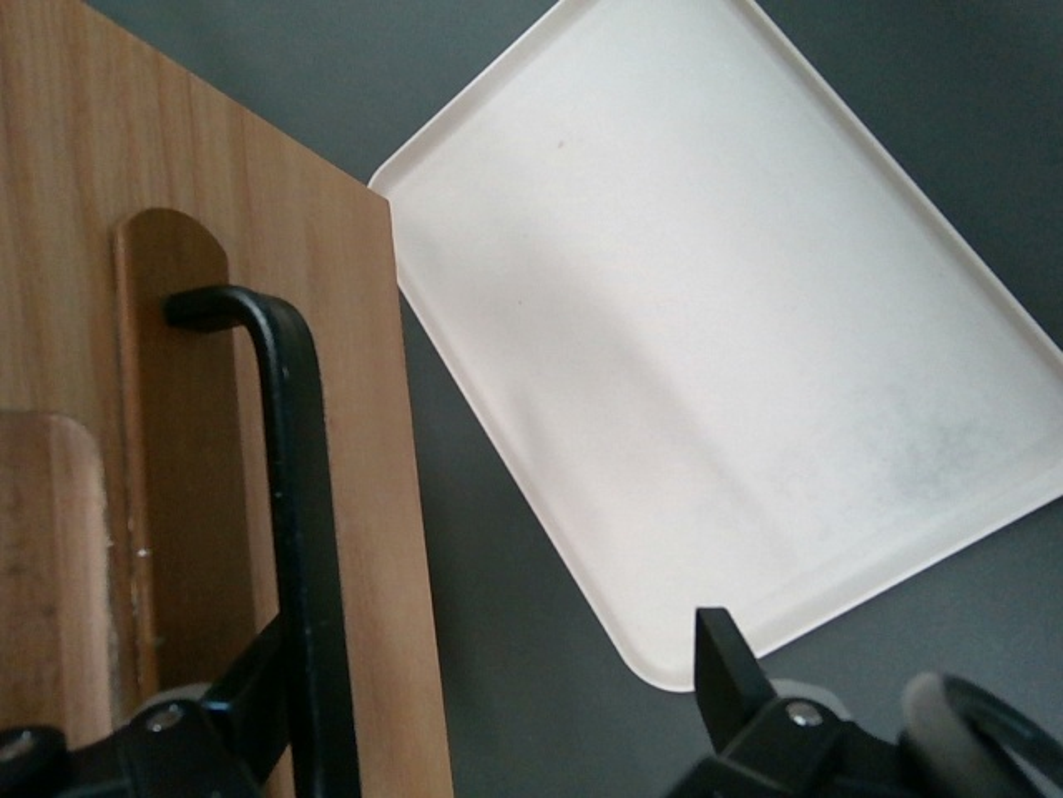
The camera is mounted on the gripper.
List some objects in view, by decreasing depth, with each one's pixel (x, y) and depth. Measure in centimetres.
white plastic tray: [723, 349], 36.5 cm
wooden cabinet door: [98, 128], 14.7 cm

